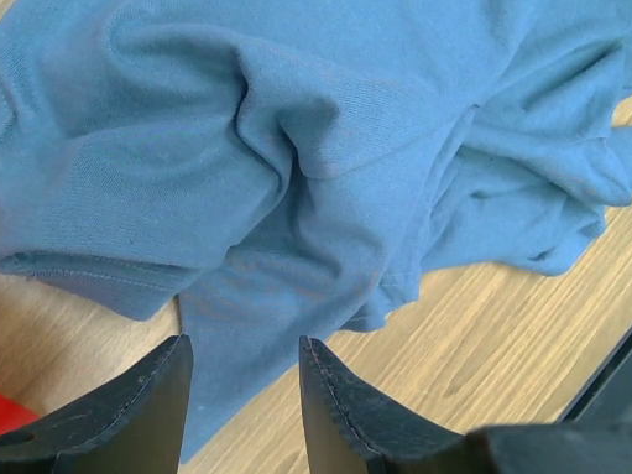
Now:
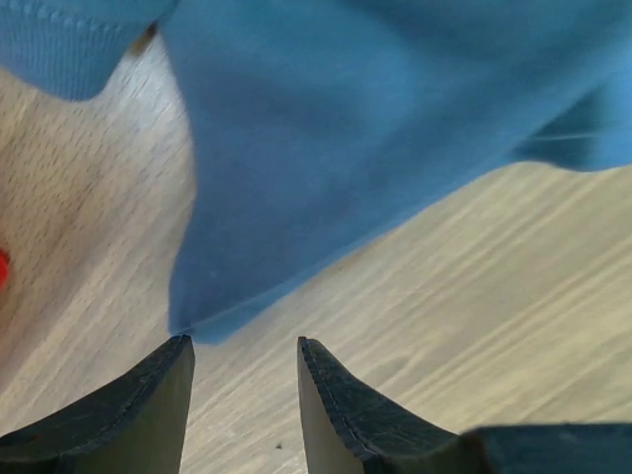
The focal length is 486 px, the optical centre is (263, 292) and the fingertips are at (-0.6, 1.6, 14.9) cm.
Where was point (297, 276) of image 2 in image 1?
[248, 394]
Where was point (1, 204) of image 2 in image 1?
[49, 386]
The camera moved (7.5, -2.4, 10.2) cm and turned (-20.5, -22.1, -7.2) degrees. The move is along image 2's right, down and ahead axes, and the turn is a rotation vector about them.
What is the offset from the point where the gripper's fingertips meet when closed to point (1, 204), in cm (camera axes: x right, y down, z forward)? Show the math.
Same point in image 1: (49, 386)
Lens distortion: small
Corrected for the turn = (49, 386) rotated by (20.5, 22.1, 7.2) degrees = (251, 194)
Disparity in x = 251 - 1 = 250 px
Pixels from centre = 251 - 263 = -12 px
Depth = (focal length * move right - pixels from centre * move ahead) / disparity = (486 * 7.5 - (-12) * 10.2) / 250 = (3645 - (-122.4)) / 250 = 3767.4 / 250 = 15.1 cm
Right of the camera = (x - centre x) * depth / focal length = (1 - 263) * 15.1 / 486 = -8.1 cm
Down from the camera = (y - centre y) * depth / focal length = (204 - 292) * 15.1 / 486 = -2.7 cm
From the fingertips = (right, down, depth) - fingertips = (-8.1, -2.7, 15.1) - (-0.6, 1.6, 14.9) = (-7.5, -4.3, 0.2) cm
Between the fingers? no
